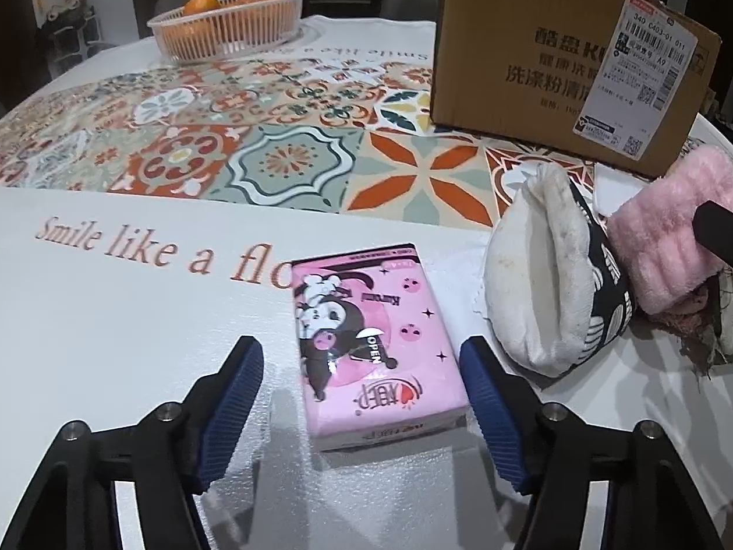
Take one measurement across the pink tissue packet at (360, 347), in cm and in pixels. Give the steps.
Actual span ≈ 4.9 cm
Opposite edges: (300, 357), (446, 335)
Apparent span = √((446 − 300)² + (357 − 335)²) = 148 px
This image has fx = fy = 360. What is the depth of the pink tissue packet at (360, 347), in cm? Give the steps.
Depth = focal length × actual span / apparent span = 360 × 4.9 / 148 = 11.9 cm
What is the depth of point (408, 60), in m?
0.402
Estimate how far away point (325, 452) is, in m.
0.114
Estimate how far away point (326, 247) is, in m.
0.182
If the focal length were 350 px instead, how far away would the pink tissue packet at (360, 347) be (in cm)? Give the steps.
Depth = focal length × actual span / apparent span = 350 × 4.9 / 148 = 11.6 cm
